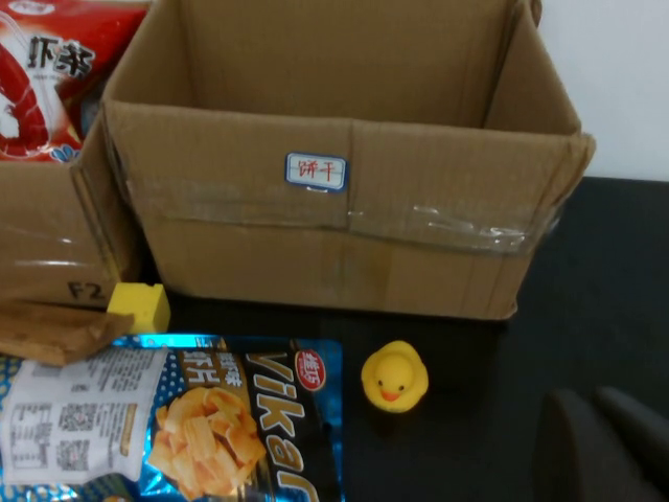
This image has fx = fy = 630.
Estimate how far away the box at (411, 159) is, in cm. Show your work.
Real span ≈ 28.2 cm
Opposite edges: (119, 159), (589, 159)
Apparent span = 589 − 119 = 470 px
Depth = focal length × real span / apparent span = 630 × 28.2 / 470 = 37.8 cm
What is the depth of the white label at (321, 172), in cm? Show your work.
Real span ≈ 3.6 cm
Opposite edges: (286, 169), (345, 175)
Apparent span = √((345 − 286)² + (175 − 169)²) = 59 px
Depth = focal length × real span / apparent span = 630 × 3.6 / 59 = 38.4 cm
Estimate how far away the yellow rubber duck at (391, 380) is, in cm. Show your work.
Real span ≈ 4.6 cm
Opposite edges: (367, 397), (421, 361)
Apparent span = √((421 − 367)² + (397 − 361)²) = 65 px
Depth = focal length × real span / apparent span = 630 × 4.6 / 65 = 44.6 cm
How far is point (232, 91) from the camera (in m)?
0.58
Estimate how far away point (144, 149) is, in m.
0.39
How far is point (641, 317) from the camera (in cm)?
51.4
